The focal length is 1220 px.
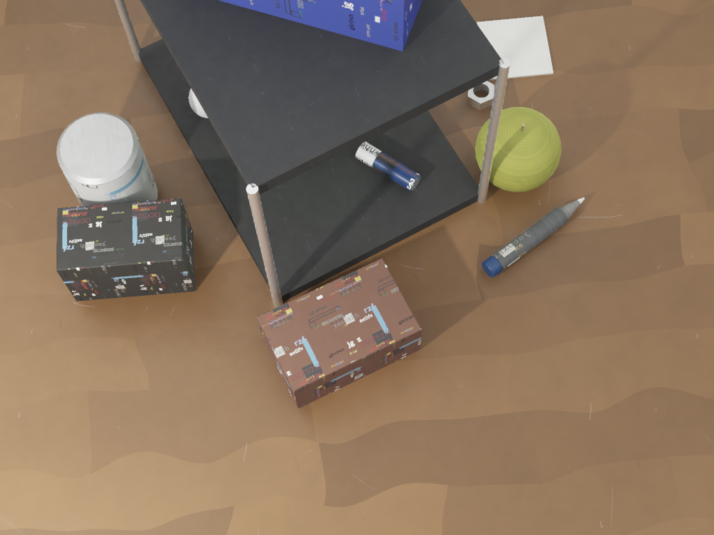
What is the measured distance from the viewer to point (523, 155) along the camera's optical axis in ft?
3.697

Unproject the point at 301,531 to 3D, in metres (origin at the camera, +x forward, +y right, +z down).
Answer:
(1.068, -0.049, 0.232)

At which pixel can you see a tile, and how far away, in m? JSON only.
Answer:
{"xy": [520, 44], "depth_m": 1.251}

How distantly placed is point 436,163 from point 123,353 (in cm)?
35.1

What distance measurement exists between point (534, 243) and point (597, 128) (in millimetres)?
150

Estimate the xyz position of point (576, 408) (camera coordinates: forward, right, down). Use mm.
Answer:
(1106, 200, 128)

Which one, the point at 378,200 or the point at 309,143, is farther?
the point at 378,200

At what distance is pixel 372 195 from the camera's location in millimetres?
1175

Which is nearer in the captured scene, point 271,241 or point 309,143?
point 309,143

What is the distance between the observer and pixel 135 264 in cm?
108.6

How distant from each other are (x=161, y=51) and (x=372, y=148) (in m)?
0.249

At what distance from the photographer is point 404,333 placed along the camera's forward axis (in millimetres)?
1076

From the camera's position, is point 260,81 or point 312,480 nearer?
point 260,81

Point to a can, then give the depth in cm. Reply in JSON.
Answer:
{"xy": [105, 161], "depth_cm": 108.8}

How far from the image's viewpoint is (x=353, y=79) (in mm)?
955

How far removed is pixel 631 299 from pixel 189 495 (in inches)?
17.59

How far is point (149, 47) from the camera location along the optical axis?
1.244 metres

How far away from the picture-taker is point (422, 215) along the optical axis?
116.6cm

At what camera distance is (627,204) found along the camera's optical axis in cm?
118.2
